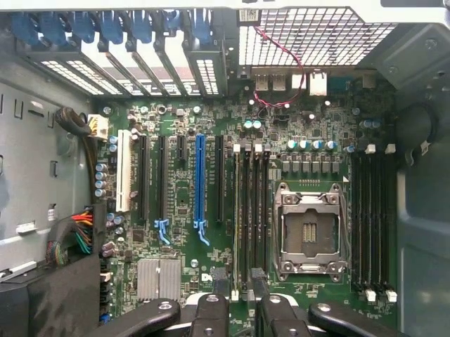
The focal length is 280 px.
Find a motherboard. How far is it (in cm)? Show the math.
Position in the image: (233, 185)
Endpoints: (108, 213), (394, 201)
Size in pixels = √((394 − 108)² + (213 − 201)²) = 286 px
Physical size ≈ 30.6 cm
Depth = focal length × physical size / size in pixels = 280 × 30.6 / 286 = 30.0 cm
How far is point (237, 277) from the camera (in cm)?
29.0
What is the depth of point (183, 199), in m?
0.300
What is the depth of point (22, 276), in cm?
20.0
